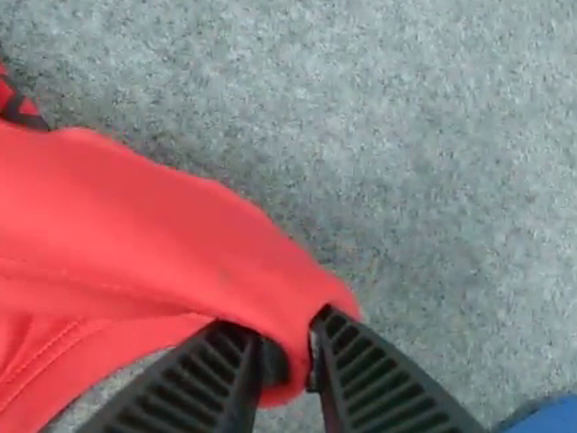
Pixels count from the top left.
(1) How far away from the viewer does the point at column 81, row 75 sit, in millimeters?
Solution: 268
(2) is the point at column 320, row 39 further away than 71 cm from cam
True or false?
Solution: False.
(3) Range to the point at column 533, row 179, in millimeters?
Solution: 341
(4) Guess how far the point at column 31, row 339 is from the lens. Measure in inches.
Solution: 9.1
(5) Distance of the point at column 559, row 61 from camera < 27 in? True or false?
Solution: True.
